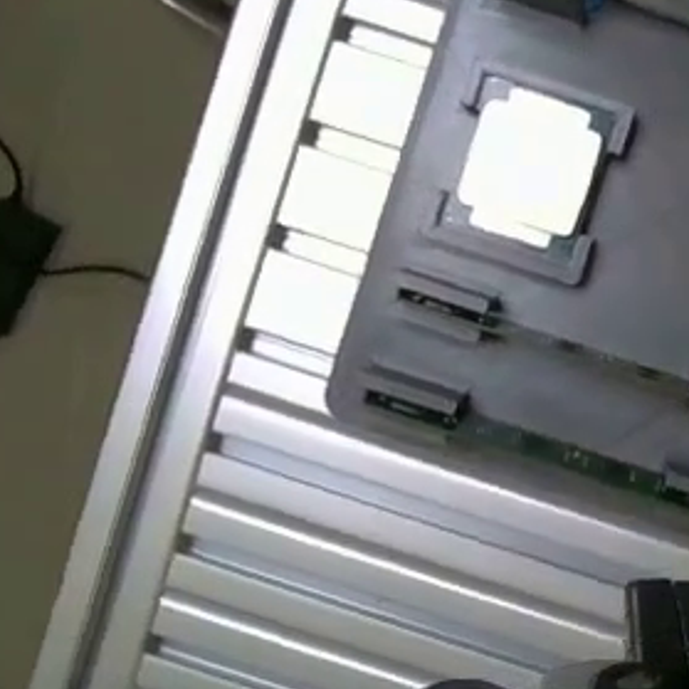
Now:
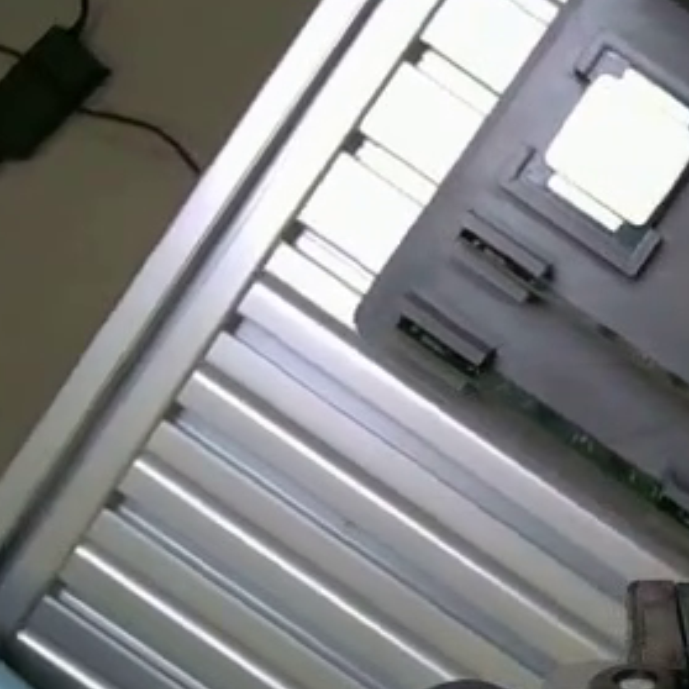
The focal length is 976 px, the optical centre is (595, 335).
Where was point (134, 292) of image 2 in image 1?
[111, 440]
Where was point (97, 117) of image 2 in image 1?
[62, 274]
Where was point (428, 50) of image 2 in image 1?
[321, 127]
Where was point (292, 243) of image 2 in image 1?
[247, 349]
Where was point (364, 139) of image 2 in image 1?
[286, 230]
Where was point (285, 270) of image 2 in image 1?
[248, 377]
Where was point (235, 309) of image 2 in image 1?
[212, 428]
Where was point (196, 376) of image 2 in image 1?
[194, 502]
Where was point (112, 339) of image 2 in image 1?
[104, 490]
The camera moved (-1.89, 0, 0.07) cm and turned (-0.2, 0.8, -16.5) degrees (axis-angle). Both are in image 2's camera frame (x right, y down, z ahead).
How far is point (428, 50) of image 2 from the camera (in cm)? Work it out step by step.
In image 1: (321, 127)
Lens distortion: small
Without the rotation = (321, 127) rotated by (0.2, -0.8, 16.5) degrees = (377, 51)
Shift in x = 377 − 428 = -51 px
Pixels from centre = 377 − 595 = -218 px
Depth = (focal length × move right − pixels from centre × move ahead) / shift = (976 × (-1.89) − (-218) × 0.07) / (-51) = (-1844.64 − (-15.26)) / (-51) = -1829.38 / (-51) = 35.9 cm
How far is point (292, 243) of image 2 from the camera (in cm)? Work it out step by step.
In image 1: (247, 349)
Lens distortion: small
Without the rotation = (247, 349) rotated by (0.2, -0.8, 16.5) degrees = (243, 244)
Shift in x = 243 − 292 = -49 px
Pixels from centre = 243 − 595 = -352 px
Depth = (focal length × move right − pixels from centre × move ahead) / shift = (976 × (-1.89) − (-352) × 0.07) / (-49) = (-1844.64 − (-24.64)) / (-49) = -1820 / (-49) = 37.1 cm
